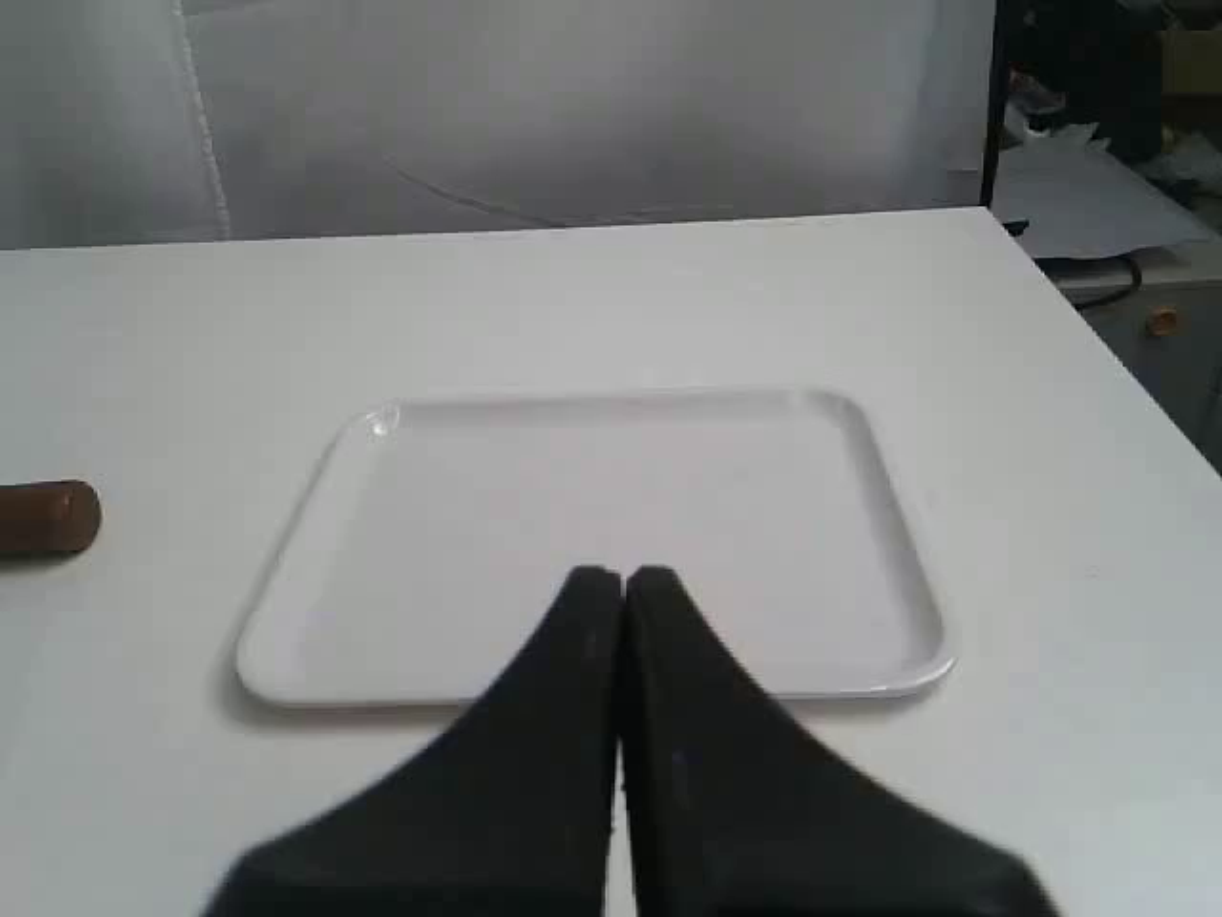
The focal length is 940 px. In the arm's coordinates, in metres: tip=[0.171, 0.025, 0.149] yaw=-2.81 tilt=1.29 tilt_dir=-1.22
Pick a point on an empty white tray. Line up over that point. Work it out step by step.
Empty white tray: pixel (596, 543)
Where the gripper would land: below the image
Offset right in the image ≈ -0.014 m
Offset up in the image ≈ 0.216 m
Image right, in the arm's axes = (cos(yaw), sin(yaw)) = (cos(-2.81), sin(-2.81)) = (-0.946, -0.326)
Image up, in the arm's axes = (-sin(yaw), cos(yaw)) = (0.326, -0.946)
Move = offset right × image right + offset up × image up = -0.014 × (-0.946, -0.326) + 0.216 × (0.326, -0.946) = (0.084, -0.200) m
Goal = tip + move = (0.171, 0.025) + (0.084, -0.200) = (0.255, -0.175) m
Length of the move = √(0.084² + (-0.200)²) = 0.217 m
Lined up before moving (within 0.02 m)? 0.217 ≥ 0.02, so no
